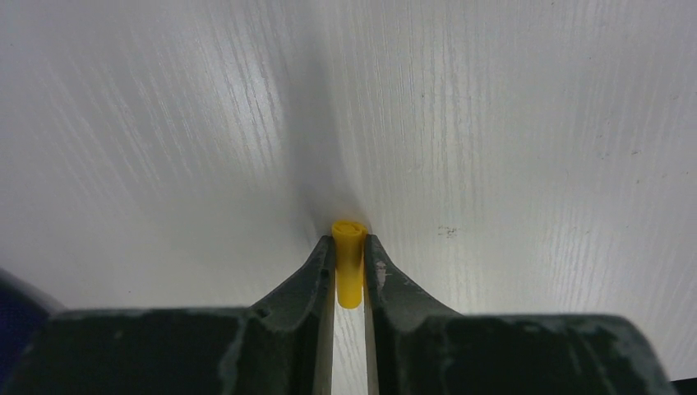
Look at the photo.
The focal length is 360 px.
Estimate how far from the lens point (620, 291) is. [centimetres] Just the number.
17.2
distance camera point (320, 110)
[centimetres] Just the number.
12.2
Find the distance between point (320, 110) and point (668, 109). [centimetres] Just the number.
12.6
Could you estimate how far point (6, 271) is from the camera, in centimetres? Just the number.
15.0
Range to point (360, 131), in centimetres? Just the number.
12.7
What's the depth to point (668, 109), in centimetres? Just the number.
12.7
